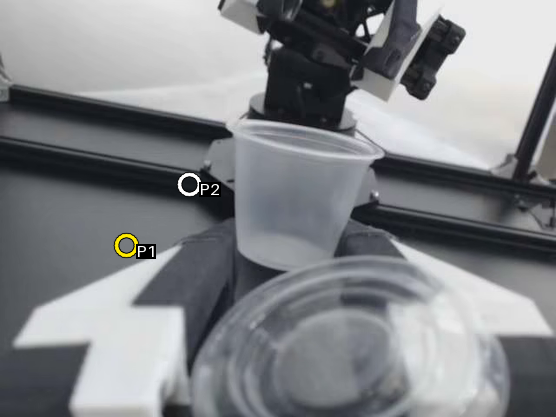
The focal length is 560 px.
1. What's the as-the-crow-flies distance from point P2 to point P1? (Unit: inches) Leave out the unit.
5.3
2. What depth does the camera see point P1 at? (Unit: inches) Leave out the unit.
19.3
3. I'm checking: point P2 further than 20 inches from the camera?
yes
